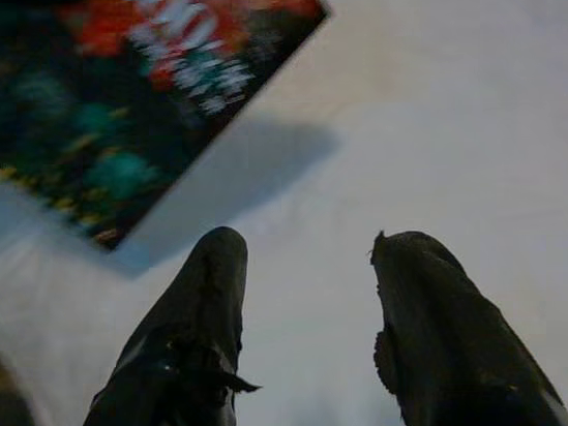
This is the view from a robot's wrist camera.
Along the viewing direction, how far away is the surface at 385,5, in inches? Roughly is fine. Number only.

18

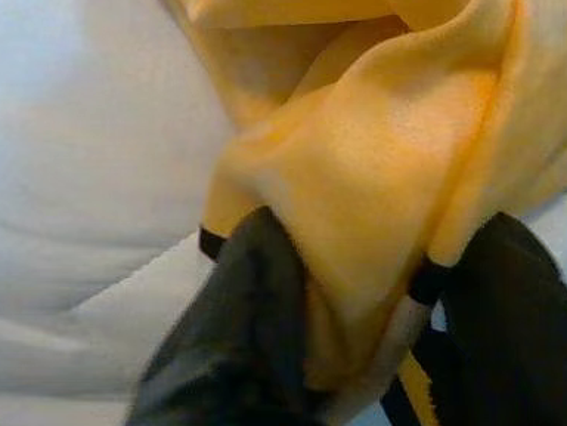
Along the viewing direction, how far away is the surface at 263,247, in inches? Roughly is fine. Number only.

3

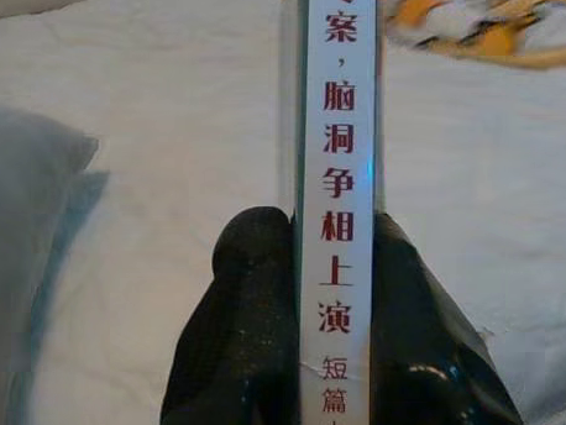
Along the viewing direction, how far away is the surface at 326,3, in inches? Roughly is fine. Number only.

3

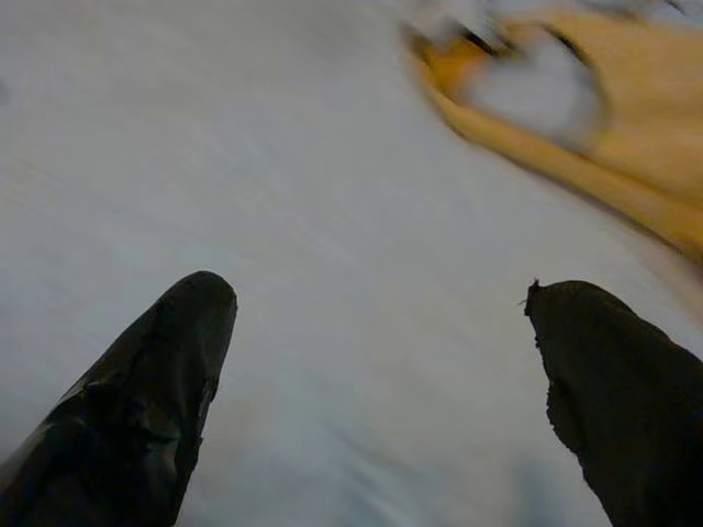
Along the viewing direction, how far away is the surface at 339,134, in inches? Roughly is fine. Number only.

14

